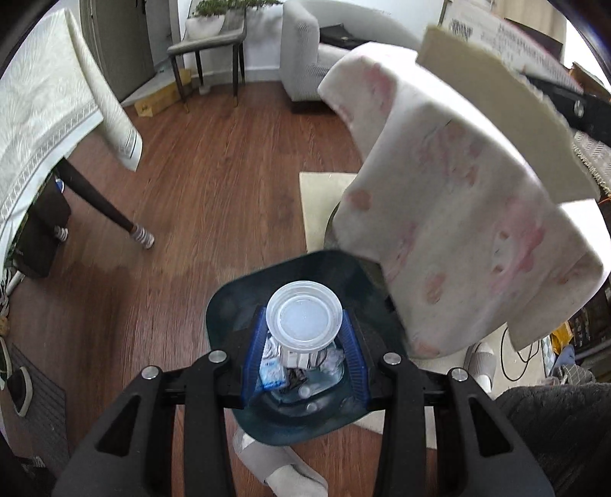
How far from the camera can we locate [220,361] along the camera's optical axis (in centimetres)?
7.1

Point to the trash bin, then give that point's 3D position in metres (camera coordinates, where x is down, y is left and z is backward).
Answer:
[229,302], at (0.071, 0.105, -0.319)

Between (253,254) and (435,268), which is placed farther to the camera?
(253,254)

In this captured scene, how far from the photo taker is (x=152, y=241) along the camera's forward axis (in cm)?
61.6

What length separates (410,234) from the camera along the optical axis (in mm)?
219

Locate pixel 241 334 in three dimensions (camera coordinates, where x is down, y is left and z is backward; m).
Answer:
(0.034, 0.026, -0.092)

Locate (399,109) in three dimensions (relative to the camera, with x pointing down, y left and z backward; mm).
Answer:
(-107, -72, -141)

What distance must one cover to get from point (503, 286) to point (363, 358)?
0.410 ft

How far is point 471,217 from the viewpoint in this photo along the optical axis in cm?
12.9

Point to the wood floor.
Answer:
(214, 184)

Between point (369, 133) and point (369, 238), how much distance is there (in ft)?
0.382

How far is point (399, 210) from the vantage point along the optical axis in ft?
0.673

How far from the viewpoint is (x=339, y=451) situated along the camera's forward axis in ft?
1.281

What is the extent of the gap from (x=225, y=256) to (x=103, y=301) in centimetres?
43.6

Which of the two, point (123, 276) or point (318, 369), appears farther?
point (123, 276)

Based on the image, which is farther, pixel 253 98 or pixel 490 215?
pixel 253 98

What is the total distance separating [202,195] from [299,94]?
2.185 ft

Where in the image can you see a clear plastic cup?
[304, 315]

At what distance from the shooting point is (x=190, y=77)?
43.94 inches

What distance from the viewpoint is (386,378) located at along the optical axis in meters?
0.069
